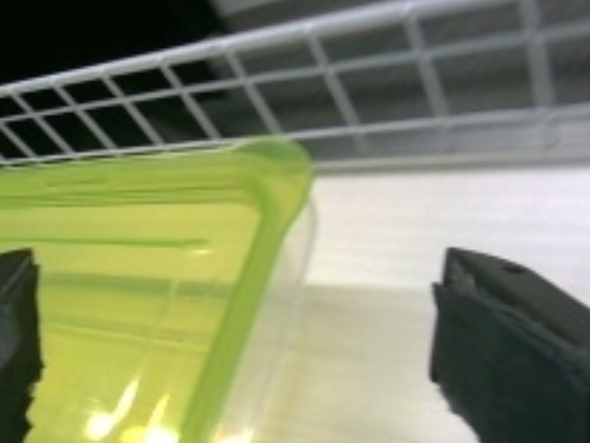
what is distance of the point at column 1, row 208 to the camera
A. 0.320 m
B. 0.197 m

B.

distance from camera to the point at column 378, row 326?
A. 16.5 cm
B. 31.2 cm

A.

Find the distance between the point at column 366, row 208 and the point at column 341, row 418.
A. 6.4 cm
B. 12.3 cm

A.

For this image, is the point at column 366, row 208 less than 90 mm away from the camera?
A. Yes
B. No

B.

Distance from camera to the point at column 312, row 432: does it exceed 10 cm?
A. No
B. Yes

B.

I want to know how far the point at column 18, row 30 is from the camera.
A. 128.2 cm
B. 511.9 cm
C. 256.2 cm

A.

